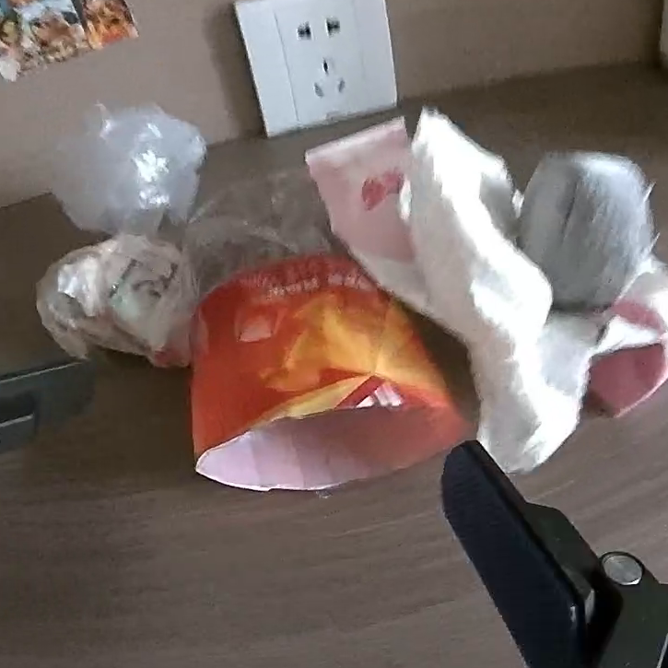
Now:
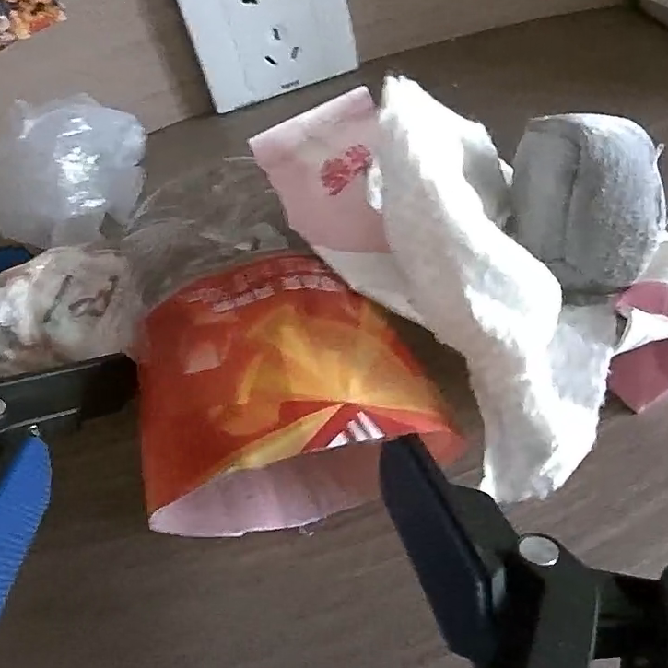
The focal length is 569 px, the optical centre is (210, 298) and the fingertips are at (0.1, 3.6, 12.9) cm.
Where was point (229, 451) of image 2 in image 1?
[275, 403]
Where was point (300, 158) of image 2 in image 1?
[345, 174]
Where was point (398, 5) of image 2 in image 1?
[437, 49]
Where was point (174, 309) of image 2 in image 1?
[233, 290]
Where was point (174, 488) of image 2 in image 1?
[224, 433]
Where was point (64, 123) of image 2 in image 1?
[140, 128]
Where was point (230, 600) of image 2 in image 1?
[250, 546]
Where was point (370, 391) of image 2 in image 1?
[393, 368]
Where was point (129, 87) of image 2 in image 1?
[190, 102]
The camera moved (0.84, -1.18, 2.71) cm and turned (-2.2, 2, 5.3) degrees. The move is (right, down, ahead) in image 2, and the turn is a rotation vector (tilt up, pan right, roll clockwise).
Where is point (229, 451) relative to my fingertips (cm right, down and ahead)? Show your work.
Match in image 1: (275, 403)
Lens distortion: small
Corrected for the turn = (275, 403) rotated by (2.2, -2, -5.3) degrees = (263, 375)
Disparity in y = 375 − 451 = -76 px
Pixels from centre = 375 − 298 = 77 px
Depth = (focal length × move down − pixels from centre × move ahead) / disparity = (569 × (-1.18) − 77 × 2.71) / (-76) = (-671.42 − 208.67) / (-76) = -880.09 / (-76) = 11.6 cm
Right of the camera = (x − centre x) × depth / focal length = (229 − 210) × 11.6 / 569 = 0.4 cm
Down from the camera = (y − centre y) × depth / focal length = (451 − 298) × 11.6 / 569 = 3.1 cm
From the fingertips = (right, down, depth) − fingertips = (0.4, 3.1, 11.6) − (0.1, 3.6, 12.9) = (0.3, -0.5, -1.3) cm
Would closing now pinch that exact spot? yes
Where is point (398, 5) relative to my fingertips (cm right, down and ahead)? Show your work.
Match in image 1: (437, 49)
Lens distortion: too large to triangulate
Depth by eye ≈ 27.2 cm
Right of the camera ≈ 10.4 cm
Down from the camera ≈ -16.2 cm
From the fingertips = (right, down, depth) − fingertips = (10.4, -16.2, 27.2) − (0.1, 3.6, 12.9) = (10.3, -19.8, 14.3) cm
Would closing now pinch that exact spot? no
